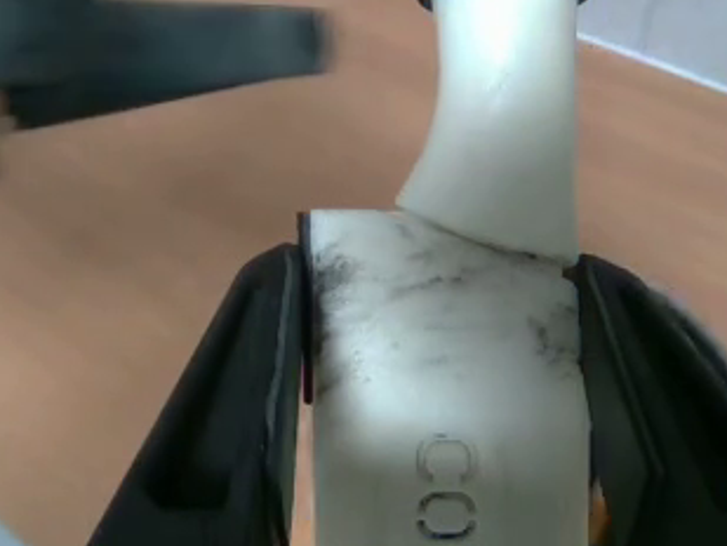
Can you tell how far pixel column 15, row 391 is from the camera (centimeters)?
~51.1 cm
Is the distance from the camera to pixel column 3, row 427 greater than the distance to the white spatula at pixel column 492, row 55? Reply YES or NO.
YES
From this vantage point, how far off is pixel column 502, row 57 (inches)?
~4.7 in
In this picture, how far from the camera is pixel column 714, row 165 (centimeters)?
~61.4 cm
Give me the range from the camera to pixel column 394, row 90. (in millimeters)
~719 mm
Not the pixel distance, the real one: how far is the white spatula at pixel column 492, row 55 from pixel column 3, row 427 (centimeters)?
~46.9 cm
